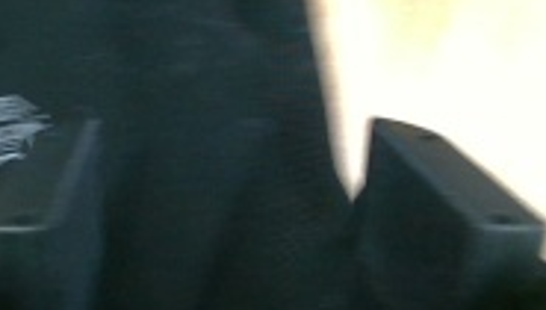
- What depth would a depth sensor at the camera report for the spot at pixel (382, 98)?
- Approximately 0.178 metres.
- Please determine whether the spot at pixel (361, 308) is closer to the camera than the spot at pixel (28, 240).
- No.
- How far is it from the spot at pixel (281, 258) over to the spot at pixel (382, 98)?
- Approximately 0.059 metres.
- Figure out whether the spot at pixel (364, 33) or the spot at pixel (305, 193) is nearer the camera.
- The spot at pixel (305, 193).
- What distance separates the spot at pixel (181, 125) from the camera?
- Approximately 0.155 metres.
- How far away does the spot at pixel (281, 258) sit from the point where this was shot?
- Approximately 0.141 metres.
